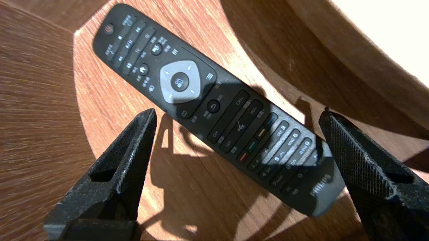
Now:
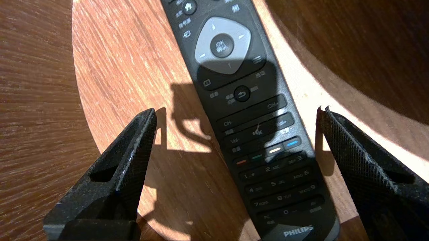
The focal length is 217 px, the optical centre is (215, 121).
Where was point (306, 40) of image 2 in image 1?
[268, 59]
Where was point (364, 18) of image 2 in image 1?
[313, 40]
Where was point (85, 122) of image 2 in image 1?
[85, 136]
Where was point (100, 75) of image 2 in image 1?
[98, 95]
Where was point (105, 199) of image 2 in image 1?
on the gripper
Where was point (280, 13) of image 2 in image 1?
[245, 39]
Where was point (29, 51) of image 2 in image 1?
[38, 79]
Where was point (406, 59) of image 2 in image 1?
[348, 71]
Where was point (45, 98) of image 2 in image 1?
[51, 117]
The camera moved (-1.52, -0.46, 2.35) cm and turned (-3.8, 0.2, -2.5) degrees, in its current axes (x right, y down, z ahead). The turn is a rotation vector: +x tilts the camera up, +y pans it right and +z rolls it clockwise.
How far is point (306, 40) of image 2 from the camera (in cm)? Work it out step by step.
Match in image 1: (268, 59)
Lens distortion: small
With the camera's turn undone = (268, 59) rotated by (3.8, -0.2, 2.5) degrees = (271, 46)
Disparity in x = 271 - 306 = -35 px
Pixels from centre = 271 - 215 = 56 px
Depth = (focal length * move right - pixels from centre * move ahead) / disparity = (217 * (-1.52) - 56 * 2.35) / (-35) = (-329.84 - 131.6) / (-35) = -461.44 / (-35) = 13.2 cm
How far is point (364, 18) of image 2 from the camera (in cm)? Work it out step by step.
Match in image 1: (313, 40)
Lens distortion: small
With the camera's turn undone = (313, 40) rotated by (3.8, -0.2, 2.5) degrees = (319, 28)
Disparity in x = 319 - 364 = -45 px
Pixels from centre = 319 - 215 = 104 px
Depth = (focal length * move right - pixels from centre * move ahead) / disparity = (217 * (-1.52) - 104 * 2.35) / (-45) = (-329.84 - 244.4) / (-45) = -574.24 / (-45) = 12.8 cm
